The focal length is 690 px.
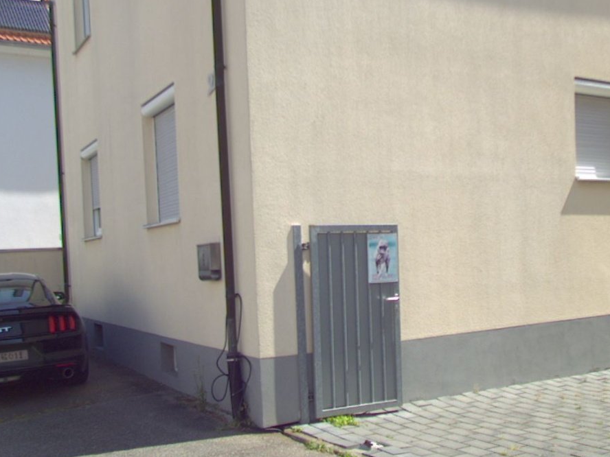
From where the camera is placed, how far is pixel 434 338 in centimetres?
641

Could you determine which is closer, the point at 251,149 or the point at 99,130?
the point at 251,149

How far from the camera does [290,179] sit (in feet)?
18.7

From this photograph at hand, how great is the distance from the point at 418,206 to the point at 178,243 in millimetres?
2479

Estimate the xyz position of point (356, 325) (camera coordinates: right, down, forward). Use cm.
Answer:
(45, 81, 583)

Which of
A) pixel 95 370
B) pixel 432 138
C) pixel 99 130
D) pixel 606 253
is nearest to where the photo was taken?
pixel 432 138

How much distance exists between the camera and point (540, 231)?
23.6 feet

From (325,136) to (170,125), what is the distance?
7.64 feet

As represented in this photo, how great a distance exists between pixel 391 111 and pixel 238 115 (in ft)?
4.78

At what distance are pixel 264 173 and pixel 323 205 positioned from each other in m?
0.60

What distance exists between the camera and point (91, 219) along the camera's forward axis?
432 inches

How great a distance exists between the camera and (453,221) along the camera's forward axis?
6.59m

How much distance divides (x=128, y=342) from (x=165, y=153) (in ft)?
8.60

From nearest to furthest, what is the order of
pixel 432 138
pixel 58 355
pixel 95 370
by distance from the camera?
1. pixel 432 138
2. pixel 58 355
3. pixel 95 370

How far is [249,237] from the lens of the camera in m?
5.58

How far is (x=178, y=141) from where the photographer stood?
6.96m

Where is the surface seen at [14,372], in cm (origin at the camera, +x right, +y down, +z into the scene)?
(-292, 141, 682)

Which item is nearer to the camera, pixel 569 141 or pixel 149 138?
pixel 569 141

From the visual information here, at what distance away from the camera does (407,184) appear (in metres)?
6.33

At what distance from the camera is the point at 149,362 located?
8.08 m

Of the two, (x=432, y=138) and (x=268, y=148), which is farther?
(x=432, y=138)

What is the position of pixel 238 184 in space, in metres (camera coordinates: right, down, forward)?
(-0.56, -0.35, 5.77)

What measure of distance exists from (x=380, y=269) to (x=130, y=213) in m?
3.84
